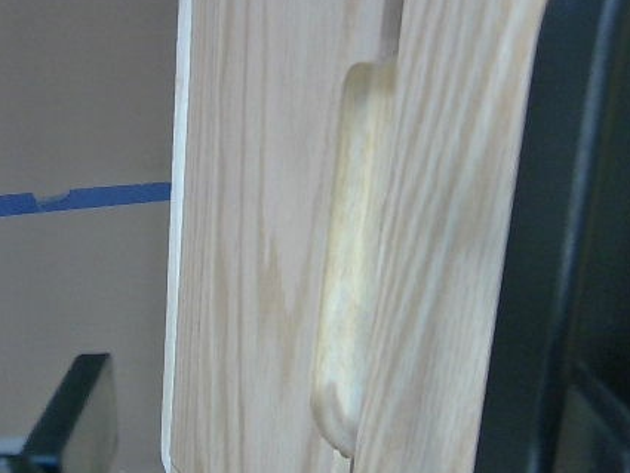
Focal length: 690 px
* **the spot at (x=98, y=156) vs the spot at (x=510, y=232) closest:** the spot at (x=510, y=232)
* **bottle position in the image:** not in the image
